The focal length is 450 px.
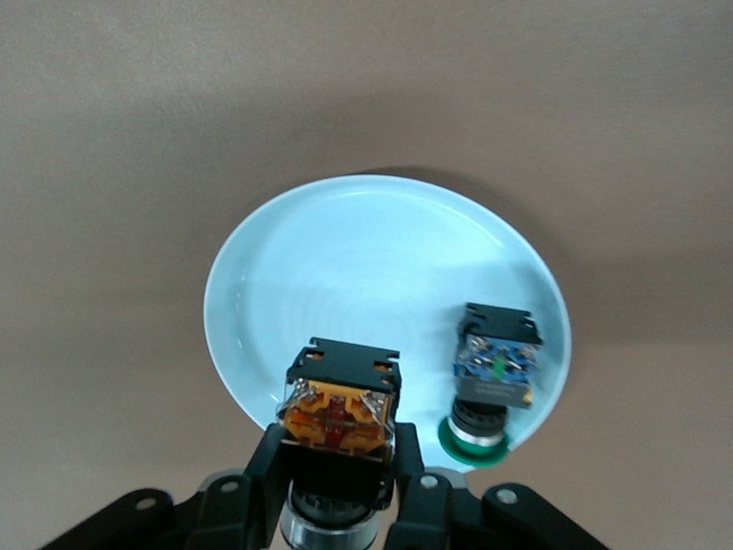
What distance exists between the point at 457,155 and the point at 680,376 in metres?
0.163

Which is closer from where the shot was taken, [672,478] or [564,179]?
[564,179]

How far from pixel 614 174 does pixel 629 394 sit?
4.79 inches

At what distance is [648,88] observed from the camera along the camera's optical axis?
0.560ft

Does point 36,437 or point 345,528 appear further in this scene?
point 36,437

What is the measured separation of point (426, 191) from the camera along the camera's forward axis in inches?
7.54

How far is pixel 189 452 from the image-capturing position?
0.313 meters

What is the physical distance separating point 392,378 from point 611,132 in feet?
0.442

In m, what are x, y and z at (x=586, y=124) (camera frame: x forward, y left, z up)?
(0.180, -0.088, 0.063)

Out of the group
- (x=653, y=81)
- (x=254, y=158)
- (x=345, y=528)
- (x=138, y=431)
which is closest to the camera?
(x=345, y=528)

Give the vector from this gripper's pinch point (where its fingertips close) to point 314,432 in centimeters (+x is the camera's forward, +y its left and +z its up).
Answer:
(-2.8, 0.7, 1.5)

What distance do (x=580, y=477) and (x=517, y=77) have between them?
231 millimetres

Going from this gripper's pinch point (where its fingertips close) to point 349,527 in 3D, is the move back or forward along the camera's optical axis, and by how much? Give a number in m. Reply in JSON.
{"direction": "back", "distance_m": 0.022}

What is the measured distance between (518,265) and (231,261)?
139mm

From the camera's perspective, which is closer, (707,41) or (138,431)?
(707,41)

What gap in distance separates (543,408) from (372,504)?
12.2 centimetres

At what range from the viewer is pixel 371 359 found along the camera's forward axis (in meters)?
0.149

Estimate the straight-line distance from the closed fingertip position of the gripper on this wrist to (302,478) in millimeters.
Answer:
27

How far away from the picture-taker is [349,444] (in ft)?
0.446

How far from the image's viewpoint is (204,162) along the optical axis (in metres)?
0.212

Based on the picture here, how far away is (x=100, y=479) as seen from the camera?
1.132ft

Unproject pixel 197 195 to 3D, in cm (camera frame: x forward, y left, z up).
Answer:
(22.1, 8.6, 4.2)

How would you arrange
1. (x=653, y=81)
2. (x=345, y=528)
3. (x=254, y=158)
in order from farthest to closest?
(x=254, y=158), (x=653, y=81), (x=345, y=528)

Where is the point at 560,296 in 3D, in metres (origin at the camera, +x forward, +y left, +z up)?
(0.198, -0.085, -0.007)

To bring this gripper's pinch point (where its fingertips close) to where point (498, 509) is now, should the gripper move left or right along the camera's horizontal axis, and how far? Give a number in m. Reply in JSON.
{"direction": "right", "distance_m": 0.041}

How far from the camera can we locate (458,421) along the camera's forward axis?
0.735ft

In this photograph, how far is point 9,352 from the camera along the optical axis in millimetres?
294
